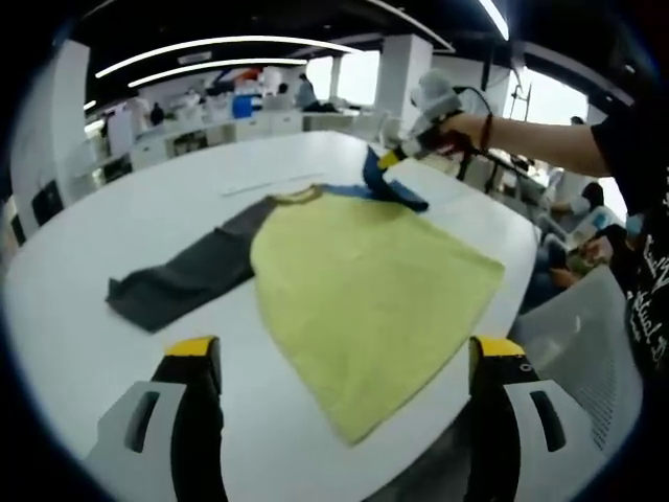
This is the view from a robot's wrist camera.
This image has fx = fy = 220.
1. Point to the grey sleeve, then give the depth in cm.
column 183, row 277, 25.0cm
2. Where in the image can you see any shirt?
column 367, row 303
3. Is the camera closer to the spot at column 476, row 396 than to the spot at column 215, row 135?
Yes
